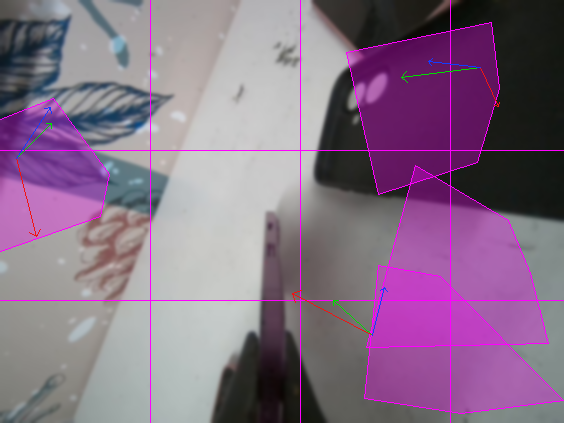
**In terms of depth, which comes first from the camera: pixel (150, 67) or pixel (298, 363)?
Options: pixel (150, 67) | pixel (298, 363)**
pixel (298, 363)

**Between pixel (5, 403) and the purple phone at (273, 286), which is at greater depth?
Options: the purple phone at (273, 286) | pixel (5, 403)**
pixel (5, 403)

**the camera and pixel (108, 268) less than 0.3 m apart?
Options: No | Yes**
No

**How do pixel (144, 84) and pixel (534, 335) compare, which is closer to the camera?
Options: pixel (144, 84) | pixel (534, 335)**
pixel (534, 335)

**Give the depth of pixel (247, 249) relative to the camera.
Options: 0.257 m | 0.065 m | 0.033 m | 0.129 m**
0.257 m

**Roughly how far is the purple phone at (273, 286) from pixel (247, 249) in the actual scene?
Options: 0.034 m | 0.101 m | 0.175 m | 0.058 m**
0.175 m

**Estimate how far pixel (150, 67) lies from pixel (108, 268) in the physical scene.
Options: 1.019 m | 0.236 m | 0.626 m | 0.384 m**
0.384 m

